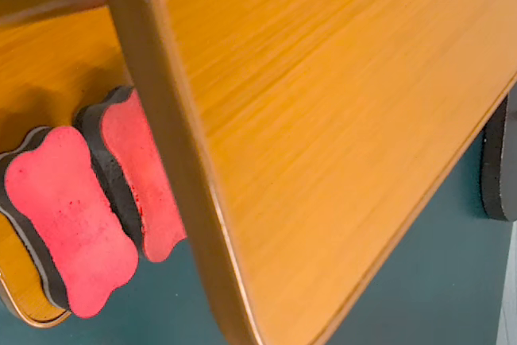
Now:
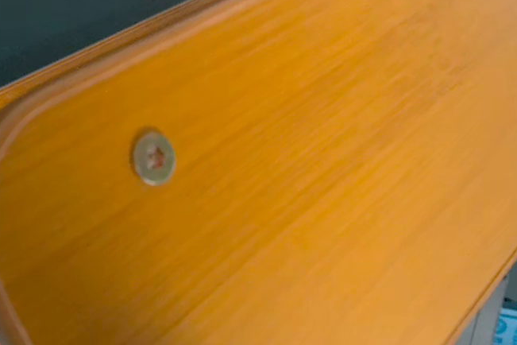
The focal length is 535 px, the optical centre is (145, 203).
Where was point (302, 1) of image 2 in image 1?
moved
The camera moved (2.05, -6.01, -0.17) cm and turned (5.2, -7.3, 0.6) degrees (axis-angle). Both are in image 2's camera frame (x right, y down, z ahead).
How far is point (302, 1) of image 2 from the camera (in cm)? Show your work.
Match in image 1: it moved, so can't triangulate
Depth ≈ 10.3 cm
